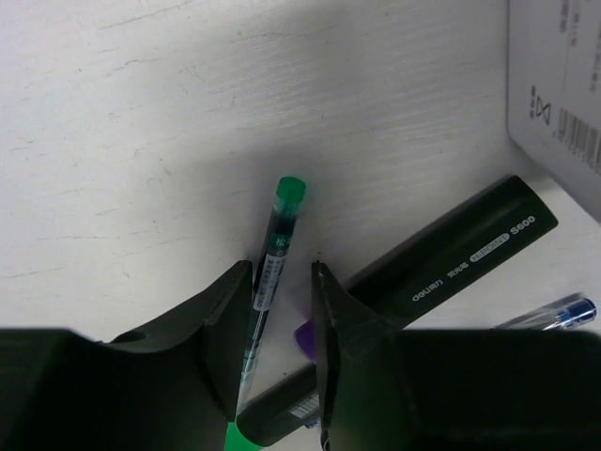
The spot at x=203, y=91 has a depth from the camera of 11.4 centimeters.
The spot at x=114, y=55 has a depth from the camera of 11.1 centimeters.
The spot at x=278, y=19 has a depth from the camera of 10.2 centimeters.
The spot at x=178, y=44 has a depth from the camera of 10.8 centimeters.
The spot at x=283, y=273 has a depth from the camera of 15.3 centimeters.
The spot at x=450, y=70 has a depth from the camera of 10.5 centimeters.
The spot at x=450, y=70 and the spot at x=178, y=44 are 7.9 centimeters apart.
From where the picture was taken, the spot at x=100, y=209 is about 14.2 centimeters away.
